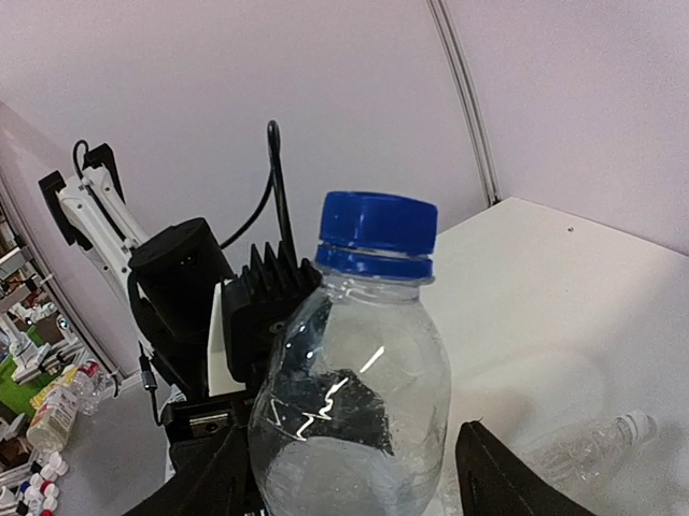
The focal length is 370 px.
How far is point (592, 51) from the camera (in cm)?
43.3
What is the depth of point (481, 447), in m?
0.076
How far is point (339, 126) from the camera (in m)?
0.728
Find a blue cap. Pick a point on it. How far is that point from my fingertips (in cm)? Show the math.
Where the fingertips would meet: at (350, 445), depth ≈ 9.3 cm
Blue cap: at (360, 220), depth ≈ 8.0 cm
Forward = object depth − fingertip depth = 8.0 − 9.3 = -1.3 cm
Right of the fingertips ≈ 0.2 cm
Down from the fingertips ≈ -6.1 cm
Distance = √(forward² + right² + down²) = √((-1.3)² + 0.2² + (-6.1)²) = 6.2 cm
